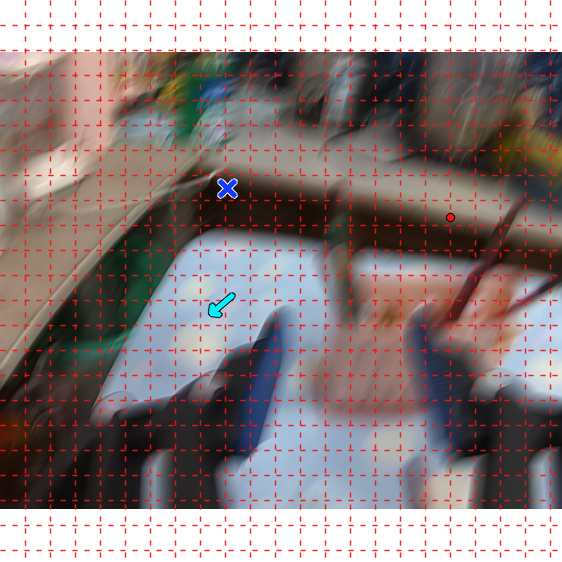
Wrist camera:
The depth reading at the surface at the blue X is 83.6 cm.
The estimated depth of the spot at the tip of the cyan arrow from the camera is 44.2 cm.
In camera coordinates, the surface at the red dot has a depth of 62.6 cm.
